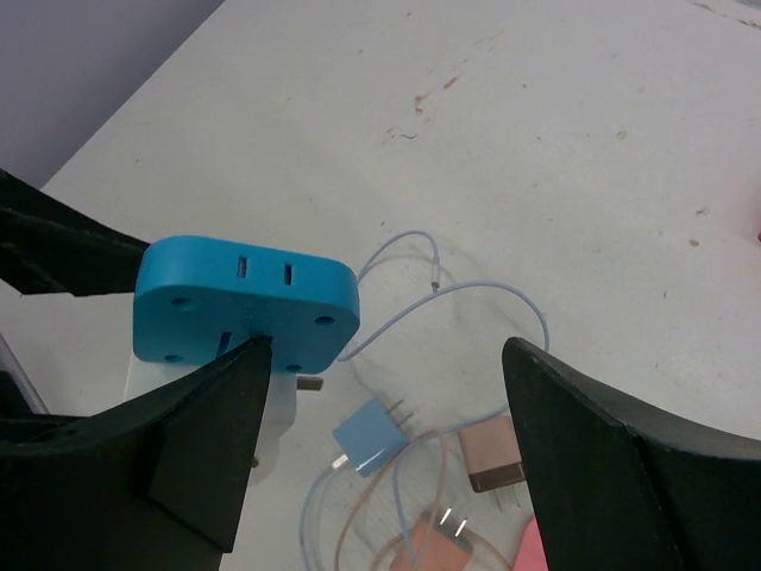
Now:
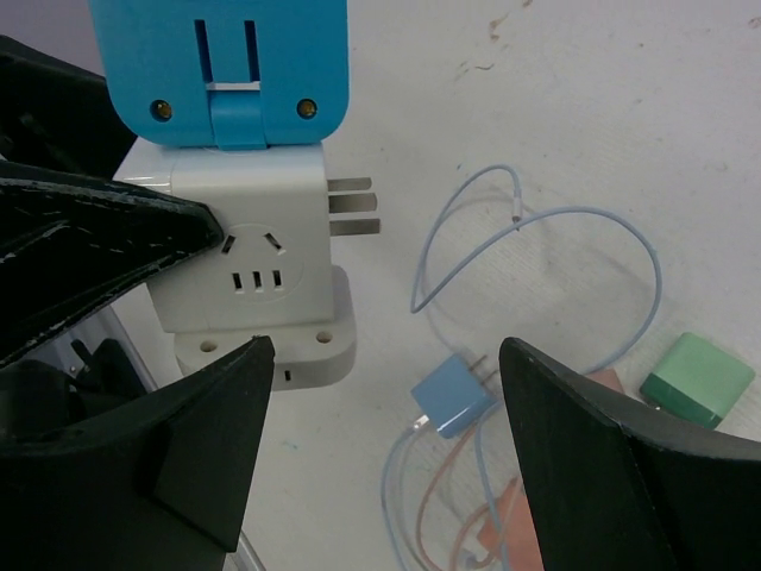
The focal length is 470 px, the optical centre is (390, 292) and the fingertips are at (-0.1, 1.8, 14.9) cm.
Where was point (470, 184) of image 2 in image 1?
[393, 243]
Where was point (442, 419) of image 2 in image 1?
[361, 458]
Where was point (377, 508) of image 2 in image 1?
[295, 543]
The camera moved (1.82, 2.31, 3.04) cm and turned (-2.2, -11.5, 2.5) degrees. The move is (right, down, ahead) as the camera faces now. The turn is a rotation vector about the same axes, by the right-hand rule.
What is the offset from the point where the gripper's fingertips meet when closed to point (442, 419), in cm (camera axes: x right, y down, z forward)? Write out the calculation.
Match in image 1: (361, 458)
Lens distortion: small
Corrected for the turn = (361, 458) rotated by (2.2, 11.5, -2.5) degrees = (462, 438)
Disparity in x = 462 - 442 = 20 px
Pixels from centre = 462 - 390 = 72 px
Depth = (focal length * move right - pixels from centre * move ahead) / disparity = (470 * 1.82 - 72 * 3.04) / 20 = (855.4 - 218.88) / 20 = 636.52 / 20 = 31.8 cm
Right of the camera = (x - centre x) * depth / focal length = (442 - 390) * 31.8 / 470 = 3.5 cm
Down from the camera = (y - centre y) * depth / focal length = (419 - 292) * 31.8 / 470 = 8.6 cm
Offset = (right, down, depth) - fingertips = (3.5, 8.6, 31.8) - (-0.1, 1.8, 14.9) = (3.6, 6.8, 16.9) cm
Would the fingertips close on that exact spot? no
